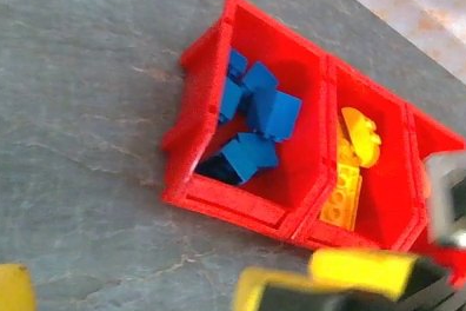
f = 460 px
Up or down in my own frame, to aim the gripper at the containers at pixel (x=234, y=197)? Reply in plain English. It's down.
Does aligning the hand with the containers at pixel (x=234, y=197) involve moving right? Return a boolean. false
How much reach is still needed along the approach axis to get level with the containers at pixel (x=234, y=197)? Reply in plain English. It's 23.0 cm.
